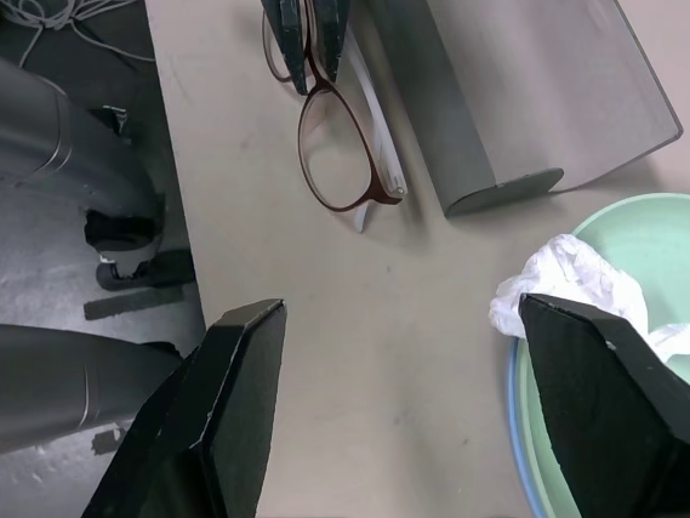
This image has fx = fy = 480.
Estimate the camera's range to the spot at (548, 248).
Roughly 179 millimetres from the viewpoint.
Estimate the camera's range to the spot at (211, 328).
Roughly 78 millimetres from the viewpoint.
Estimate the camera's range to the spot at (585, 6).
Roughly 236 millimetres from the viewpoint.
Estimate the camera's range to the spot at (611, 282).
Roughly 176 millimetres from the viewpoint.
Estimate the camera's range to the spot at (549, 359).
Roughly 89 millimetres from the viewpoint.
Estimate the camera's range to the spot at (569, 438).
Roughly 81 millimetres from the viewpoint.
